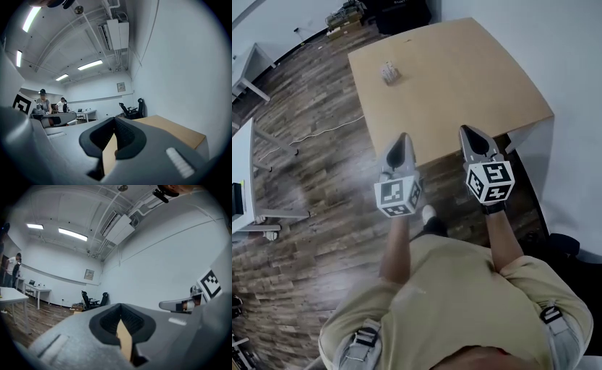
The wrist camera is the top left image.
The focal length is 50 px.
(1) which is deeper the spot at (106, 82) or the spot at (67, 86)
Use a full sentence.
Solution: Of the spot at (106, 82) and the spot at (67, 86), the one with the larger depth is the spot at (67, 86).
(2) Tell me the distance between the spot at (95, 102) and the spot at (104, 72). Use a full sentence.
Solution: The 3D distance between the spot at (95, 102) and the spot at (104, 72) comes to 205 cm.
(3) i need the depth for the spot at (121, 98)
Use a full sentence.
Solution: From the viewpoint of this photo, the spot at (121, 98) is 316 cm away.
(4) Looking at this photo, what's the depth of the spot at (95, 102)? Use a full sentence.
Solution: The distance from the camera to the spot at (95, 102) is 341 cm.
